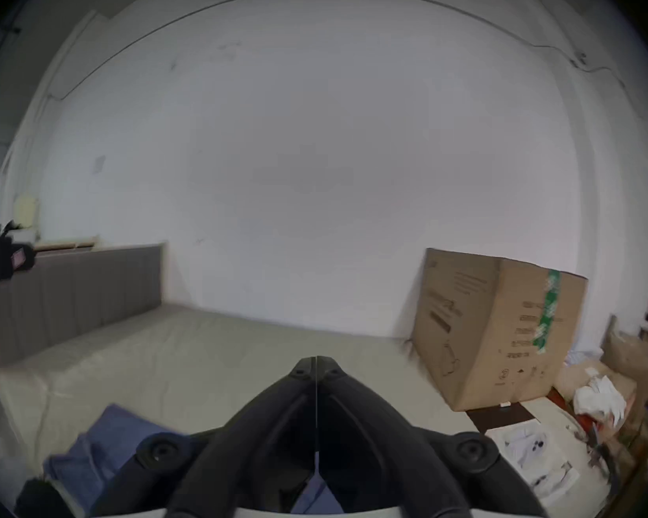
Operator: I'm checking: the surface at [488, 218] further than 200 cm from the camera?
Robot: nope
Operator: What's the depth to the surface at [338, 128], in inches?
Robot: 42.0 in
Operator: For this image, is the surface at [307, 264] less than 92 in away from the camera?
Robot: yep
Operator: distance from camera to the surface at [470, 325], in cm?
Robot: 63.1 cm
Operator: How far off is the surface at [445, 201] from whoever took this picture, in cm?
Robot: 103.3 cm
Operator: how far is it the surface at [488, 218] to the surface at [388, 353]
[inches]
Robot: 34.9 in
